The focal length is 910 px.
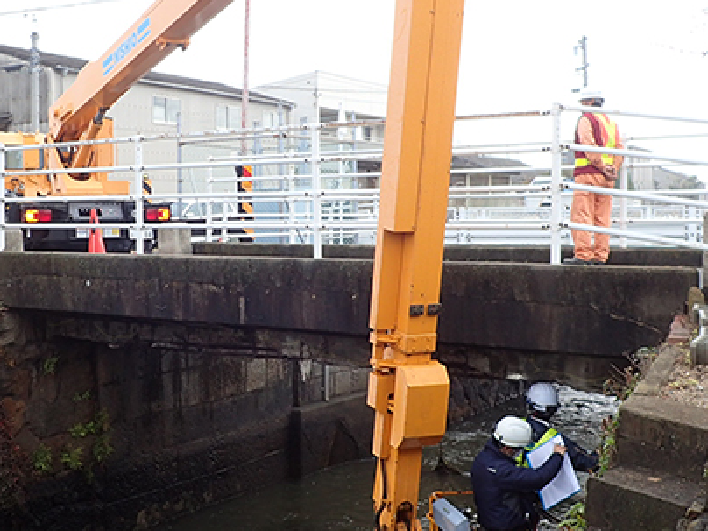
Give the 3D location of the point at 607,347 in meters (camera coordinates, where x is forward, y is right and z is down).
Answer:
(6.55, 1.71, 0.55)

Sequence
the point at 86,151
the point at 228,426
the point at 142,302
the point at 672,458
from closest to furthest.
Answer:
the point at 672,458, the point at 142,302, the point at 86,151, the point at 228,426

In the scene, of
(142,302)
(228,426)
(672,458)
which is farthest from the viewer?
(228,426)

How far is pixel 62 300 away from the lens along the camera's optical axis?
9170 mm

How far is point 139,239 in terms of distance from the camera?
8986mm

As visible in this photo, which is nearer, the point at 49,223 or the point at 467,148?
the point at 467,148

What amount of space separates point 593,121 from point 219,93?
2243 centimetres

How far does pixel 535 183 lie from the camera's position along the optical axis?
8573 millimetres

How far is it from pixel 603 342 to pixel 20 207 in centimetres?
820

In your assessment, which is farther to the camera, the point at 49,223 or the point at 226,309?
the point at 49,223

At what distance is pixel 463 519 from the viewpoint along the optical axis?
554 cm

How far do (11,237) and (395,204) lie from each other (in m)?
5.96

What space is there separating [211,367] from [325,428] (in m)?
2.85

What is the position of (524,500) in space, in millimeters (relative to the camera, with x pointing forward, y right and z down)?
(5670, 996, 1389)

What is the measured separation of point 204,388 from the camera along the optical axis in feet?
40.0

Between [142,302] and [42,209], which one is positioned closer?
[142,302]

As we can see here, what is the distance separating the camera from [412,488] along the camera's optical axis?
5792mm

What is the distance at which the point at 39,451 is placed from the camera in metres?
9.81

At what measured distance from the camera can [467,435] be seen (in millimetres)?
17306

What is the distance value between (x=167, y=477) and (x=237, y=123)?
1986 centimetres

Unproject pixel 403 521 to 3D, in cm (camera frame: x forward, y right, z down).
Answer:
(570, 29, 155)

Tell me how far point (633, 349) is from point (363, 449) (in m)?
9.38

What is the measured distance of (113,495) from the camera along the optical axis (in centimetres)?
1058
